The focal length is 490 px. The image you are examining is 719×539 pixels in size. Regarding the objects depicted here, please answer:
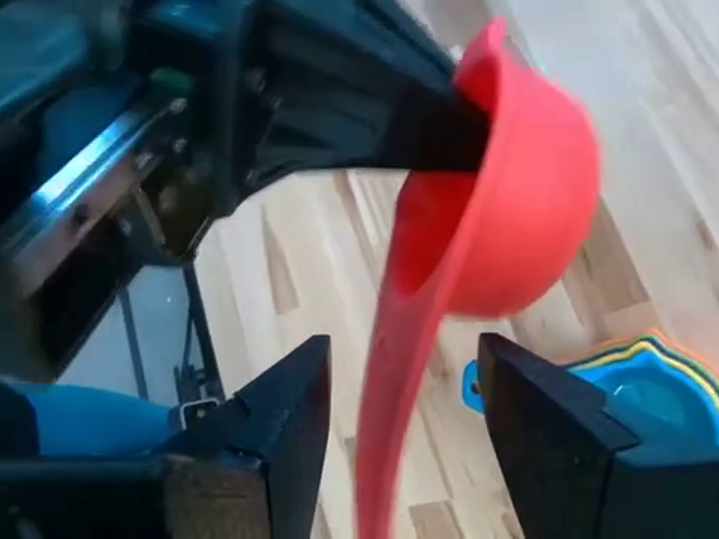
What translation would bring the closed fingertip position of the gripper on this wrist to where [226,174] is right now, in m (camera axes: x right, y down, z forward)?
(-0.043, -0.042, 0.007)

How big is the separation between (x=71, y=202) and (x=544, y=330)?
1.027ft

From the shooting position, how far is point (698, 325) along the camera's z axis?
282 mm

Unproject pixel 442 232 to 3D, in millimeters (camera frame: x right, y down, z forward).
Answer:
(23, -10, 134)

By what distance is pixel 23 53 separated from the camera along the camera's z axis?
0.068 meters

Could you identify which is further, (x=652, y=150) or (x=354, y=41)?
(x=652, y=150)

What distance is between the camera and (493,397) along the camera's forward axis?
0.094 meters

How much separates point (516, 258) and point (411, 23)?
0.220 feet

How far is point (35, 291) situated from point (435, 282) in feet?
0.233

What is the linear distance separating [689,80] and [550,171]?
0.269 m

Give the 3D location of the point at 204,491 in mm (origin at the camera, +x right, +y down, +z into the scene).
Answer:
(-13, 18, 39)

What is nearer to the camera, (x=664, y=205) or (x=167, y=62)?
(x=167, y=62)

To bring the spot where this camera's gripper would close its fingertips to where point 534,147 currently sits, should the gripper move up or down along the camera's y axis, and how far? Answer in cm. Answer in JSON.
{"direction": "up", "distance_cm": 4.3}

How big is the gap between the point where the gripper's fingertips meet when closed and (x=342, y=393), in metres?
0.334

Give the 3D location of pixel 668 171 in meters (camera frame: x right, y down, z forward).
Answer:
(0.190, -0.060, 0.293)

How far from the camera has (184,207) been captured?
11.8cm

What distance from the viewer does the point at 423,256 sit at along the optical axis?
0.431 ft

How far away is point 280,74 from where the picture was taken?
114 mm

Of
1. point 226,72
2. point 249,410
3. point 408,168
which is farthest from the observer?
point 408,168

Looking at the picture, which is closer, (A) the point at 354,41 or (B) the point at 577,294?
(A) the point at 354,41

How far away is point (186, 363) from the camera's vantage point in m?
0.522

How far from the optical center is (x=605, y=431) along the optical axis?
6.3 cm

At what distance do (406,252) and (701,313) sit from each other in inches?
9.49

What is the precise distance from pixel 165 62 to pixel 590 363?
24.8 centimetres

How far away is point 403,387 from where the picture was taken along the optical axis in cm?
10.6

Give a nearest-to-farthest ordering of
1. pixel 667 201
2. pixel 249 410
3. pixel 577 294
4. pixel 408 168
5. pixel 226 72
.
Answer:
pixel 249 410 < pixel 226 72 < pixel 408 168 < pixel 667 201 < pixel 577 294

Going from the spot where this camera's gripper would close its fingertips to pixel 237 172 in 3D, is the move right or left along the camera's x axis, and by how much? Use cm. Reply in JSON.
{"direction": "left", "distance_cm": 4.1}
